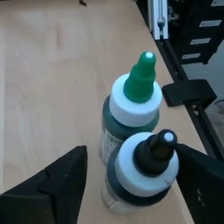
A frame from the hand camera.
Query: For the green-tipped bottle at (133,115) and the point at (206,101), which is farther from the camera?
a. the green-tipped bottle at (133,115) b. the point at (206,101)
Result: b.
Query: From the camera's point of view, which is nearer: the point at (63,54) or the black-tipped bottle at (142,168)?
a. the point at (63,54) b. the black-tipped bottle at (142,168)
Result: b.
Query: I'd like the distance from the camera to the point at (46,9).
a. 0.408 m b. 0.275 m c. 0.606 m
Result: b.
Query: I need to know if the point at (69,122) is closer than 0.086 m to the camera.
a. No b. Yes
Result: a.
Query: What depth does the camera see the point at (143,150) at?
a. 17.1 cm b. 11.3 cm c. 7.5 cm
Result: c.
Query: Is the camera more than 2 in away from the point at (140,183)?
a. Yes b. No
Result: a.
